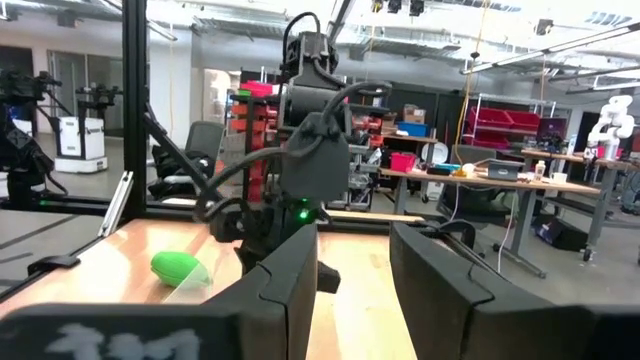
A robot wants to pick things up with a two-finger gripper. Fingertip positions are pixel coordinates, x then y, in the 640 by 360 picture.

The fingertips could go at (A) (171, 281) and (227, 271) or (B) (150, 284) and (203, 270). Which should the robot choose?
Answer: B

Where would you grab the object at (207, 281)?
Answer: [[158, 287], [213, 272]]

